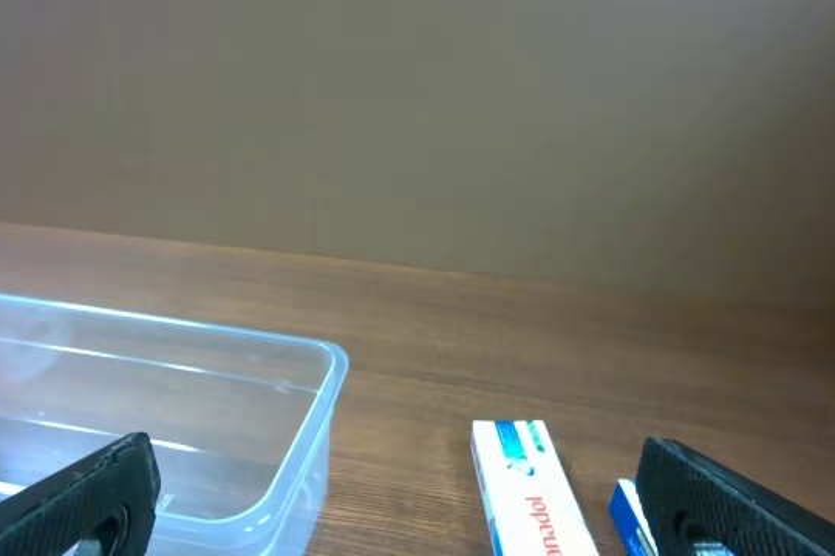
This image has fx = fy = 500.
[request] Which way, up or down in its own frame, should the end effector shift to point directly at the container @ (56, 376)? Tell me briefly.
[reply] You'd move down.
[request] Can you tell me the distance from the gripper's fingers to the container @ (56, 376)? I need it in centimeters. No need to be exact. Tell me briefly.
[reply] Looks like 33 cm.
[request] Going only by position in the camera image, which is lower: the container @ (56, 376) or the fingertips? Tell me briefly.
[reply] In the camera image, the fingertips appear lower than the container @ (56, 376).
